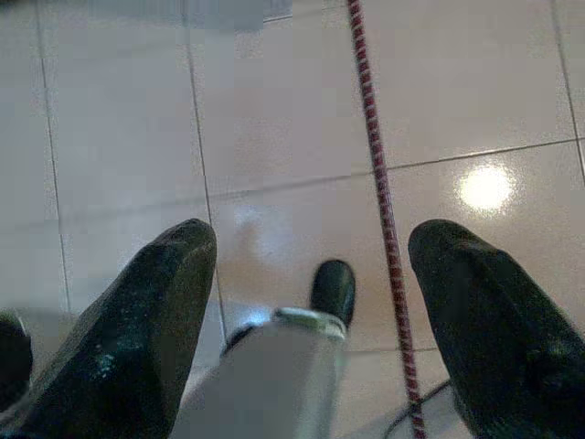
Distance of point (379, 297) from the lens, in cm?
I'd say 62.0 cm.

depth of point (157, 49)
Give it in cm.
The depth is 69.6 cm.

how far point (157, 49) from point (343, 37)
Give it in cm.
That's roughly 34.8 cm.

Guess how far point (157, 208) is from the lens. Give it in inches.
Maybe 27.0 in.

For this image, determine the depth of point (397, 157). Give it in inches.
Close to 24.4 in.

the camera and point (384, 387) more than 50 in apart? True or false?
False.

